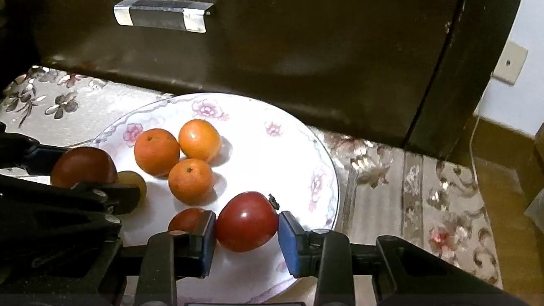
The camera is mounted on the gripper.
Would pushing the bright red tomato at 248,221 away from the wall socket send it rightward in this image?
no
Is it false that the wall socket sits left of the photo's centre?
yes
Which has less clearance from the photo's top edge, the bright red tomato at 248,221 or the wall socket?
the wall socket
Leaving out the nearer of the bright red tomato at 248,221 and the wall socket to the camera, is the wall socket the one left?
yes
Would a stick that only spans the distance from the camera to the bright red tomato at 248,221 be long enough to touch the wall socket from the camera?
no
